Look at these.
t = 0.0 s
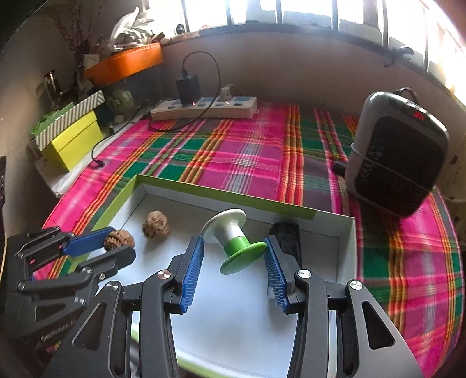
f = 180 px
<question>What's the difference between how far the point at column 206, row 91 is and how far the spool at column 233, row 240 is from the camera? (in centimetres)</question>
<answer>36 cm</answer>
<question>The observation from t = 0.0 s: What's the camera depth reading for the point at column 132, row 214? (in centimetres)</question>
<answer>20 cm</answer>
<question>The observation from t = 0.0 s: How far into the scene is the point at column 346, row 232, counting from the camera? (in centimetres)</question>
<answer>13 cm</answer>
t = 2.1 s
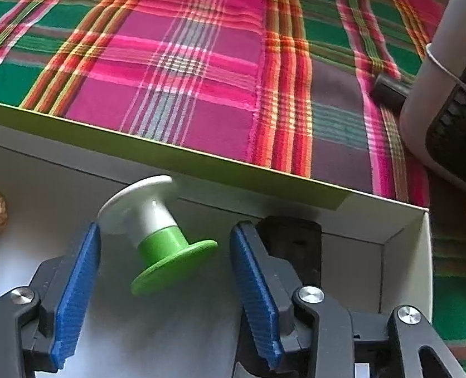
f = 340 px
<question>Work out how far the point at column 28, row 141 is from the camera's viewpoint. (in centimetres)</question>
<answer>13 cm</answer>
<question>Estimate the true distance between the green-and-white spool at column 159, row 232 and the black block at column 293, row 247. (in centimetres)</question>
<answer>5 cm</answer>
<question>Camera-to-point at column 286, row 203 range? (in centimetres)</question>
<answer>13 cm</answer>
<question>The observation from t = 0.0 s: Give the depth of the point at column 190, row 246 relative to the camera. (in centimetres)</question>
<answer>10 cm</answer>
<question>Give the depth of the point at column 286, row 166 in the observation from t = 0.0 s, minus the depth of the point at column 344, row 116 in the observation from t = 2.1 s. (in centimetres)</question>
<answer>4 cm</answer>
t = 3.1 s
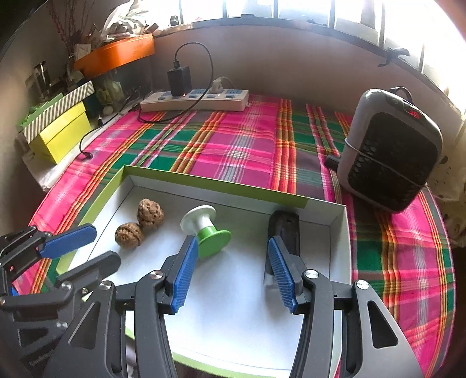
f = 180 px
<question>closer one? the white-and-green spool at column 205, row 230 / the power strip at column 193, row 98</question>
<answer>The white-and-green spool</answer>
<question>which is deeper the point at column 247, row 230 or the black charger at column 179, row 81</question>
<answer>The black charger at column 179, row 81</answer>
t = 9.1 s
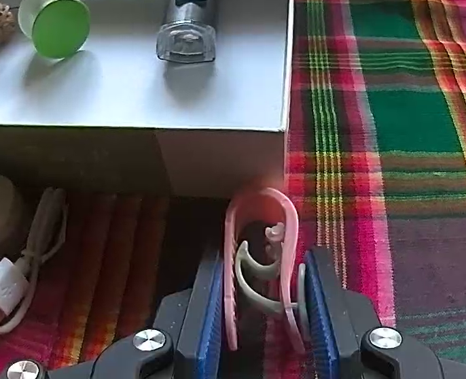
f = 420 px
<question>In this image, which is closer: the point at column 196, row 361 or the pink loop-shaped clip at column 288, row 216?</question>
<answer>The point at column 196, row 361</answer>
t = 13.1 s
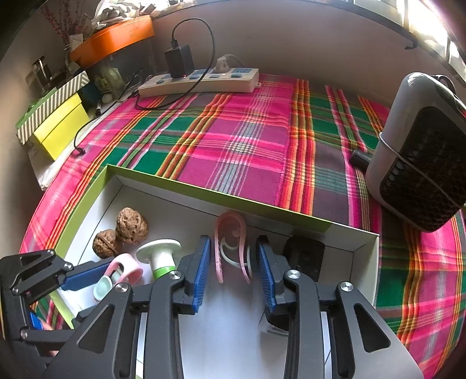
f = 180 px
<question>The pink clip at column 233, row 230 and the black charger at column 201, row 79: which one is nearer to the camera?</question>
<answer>The pink clip</answer>
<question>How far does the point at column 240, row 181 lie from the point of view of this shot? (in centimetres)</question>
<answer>16 cm</answer>
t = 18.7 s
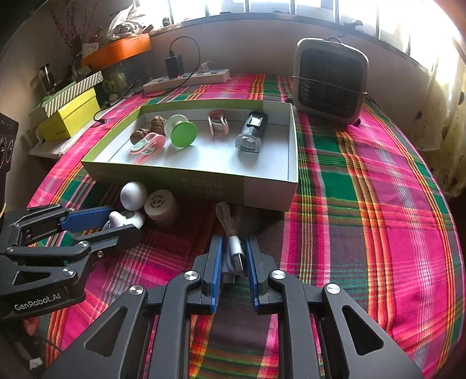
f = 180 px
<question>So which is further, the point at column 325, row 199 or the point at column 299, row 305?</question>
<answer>The point at column 325, row 199</answer>
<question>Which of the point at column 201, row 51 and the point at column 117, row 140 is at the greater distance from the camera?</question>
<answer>The point at column 201, row 51</answer>
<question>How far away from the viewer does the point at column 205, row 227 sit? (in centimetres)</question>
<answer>14 cm</answer>
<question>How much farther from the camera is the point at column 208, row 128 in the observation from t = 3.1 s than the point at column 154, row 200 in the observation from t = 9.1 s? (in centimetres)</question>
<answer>14 cm</answer>
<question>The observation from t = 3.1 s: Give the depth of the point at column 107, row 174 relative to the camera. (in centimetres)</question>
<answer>23 cm</answer>
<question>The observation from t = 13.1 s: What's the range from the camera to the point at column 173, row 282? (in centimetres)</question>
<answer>7 cm</answer>
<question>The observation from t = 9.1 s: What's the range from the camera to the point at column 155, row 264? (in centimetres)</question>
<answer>13 cm</answer>
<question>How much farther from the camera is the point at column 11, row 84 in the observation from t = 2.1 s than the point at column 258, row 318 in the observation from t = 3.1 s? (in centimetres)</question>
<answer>5 cm</answer>
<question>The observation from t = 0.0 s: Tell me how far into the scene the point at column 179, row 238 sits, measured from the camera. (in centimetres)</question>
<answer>17 cm</answer>
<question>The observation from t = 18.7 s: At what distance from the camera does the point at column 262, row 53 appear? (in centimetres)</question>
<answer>42 cm</answer>
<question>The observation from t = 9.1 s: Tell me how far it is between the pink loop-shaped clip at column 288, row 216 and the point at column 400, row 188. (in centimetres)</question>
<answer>5 cm</answer>
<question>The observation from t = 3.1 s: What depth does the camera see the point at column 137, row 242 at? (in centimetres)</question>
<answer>14 cm</answer>
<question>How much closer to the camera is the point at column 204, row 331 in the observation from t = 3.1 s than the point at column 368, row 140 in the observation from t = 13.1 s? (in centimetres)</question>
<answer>8 cm</answer>
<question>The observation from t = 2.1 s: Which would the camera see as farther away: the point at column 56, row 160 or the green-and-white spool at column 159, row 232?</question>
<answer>The point at column 56, row 160</answer>
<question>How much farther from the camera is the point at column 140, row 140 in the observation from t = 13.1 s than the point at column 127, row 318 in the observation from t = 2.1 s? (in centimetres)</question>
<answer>10 cm</answer>
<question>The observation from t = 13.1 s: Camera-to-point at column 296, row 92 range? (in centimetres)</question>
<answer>26 cm</answer>
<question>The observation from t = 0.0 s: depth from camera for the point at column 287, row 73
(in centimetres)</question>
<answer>36 cm</answer>
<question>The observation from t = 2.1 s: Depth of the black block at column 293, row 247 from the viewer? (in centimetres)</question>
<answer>12 cm</answer>
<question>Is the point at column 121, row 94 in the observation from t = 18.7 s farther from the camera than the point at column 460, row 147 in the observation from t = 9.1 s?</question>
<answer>Yep</answer>
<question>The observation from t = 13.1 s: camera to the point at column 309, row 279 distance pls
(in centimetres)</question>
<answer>7 cm</answer>
